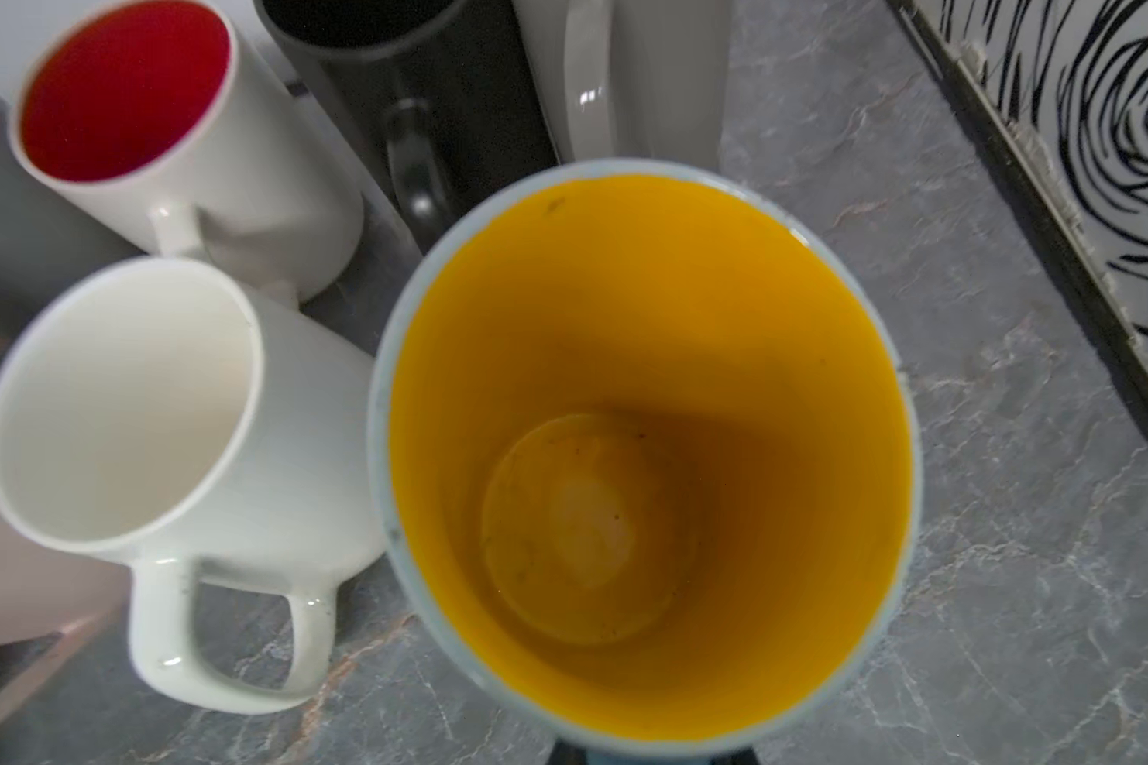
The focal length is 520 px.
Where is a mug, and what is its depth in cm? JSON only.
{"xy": [156, 124], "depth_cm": 21.7}
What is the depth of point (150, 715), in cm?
20.5
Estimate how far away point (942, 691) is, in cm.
18.7
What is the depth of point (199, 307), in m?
0.158
